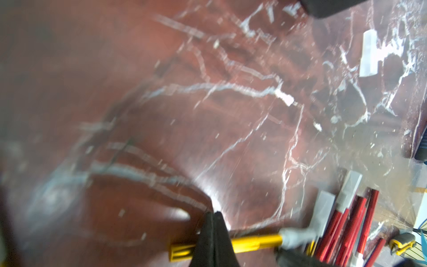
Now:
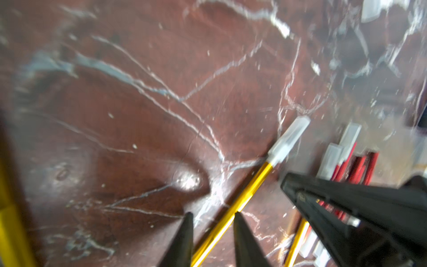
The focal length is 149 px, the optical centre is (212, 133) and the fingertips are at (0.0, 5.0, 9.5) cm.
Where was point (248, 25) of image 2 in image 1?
[254, 103]
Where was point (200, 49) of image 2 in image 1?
[210, 134]
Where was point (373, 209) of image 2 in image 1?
out of view
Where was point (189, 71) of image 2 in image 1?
[199, 155]
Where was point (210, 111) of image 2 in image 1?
[218, 187]
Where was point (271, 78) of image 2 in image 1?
[276, 144]
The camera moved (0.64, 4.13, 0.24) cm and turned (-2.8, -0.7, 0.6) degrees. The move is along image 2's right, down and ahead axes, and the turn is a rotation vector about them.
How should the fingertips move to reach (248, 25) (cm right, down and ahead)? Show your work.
Same point in image 1: (254, 103)
Lens distortion: small
With the camera's turn undone = (254, 103) rotated by (2.8, 0.7, -0.6) degrees = (256, 95)
Shift in y = 95 - 25 = 70 px
Pixels from centre = 95 - 133 = -38 px
Depth = (focal length · move down - pixels from centre · move ahead) / shift = (149 · 4.13 - (-38) · 0.24) / 70 = (615.37 - (-9.12)) / 70 = 624.49 / 70 = 8.9 cm
Right of the camera ≈ 2.2 cm
Down from the camera ≈ -6.0 cm
From the fingertips = (right, down, depth) - fingertips = (2.2, -6.0, 8.9) - (0.0, 5.0, 9.5) = (2.2, -11.0, -0.6) cm
Is that point where the fingertips would close? no
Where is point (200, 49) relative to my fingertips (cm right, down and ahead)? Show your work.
Same point in image 1: (210, 134)
Lens distortion: small, but non-square pixels can throw off triangulation
Depth by eye ≈ 8.6 cm
Right of the camera ≈ -0.7 cm
Down from the camera ≈ -4.5 cm
From the fingertips = (right, down, depth) - fingertips = (-0.7, -4.5, 8.6) - (0.0, 5.0, 9.5) = (-0.7, -9.5, -0.9) cm
Is that point where the fingertips would close? no
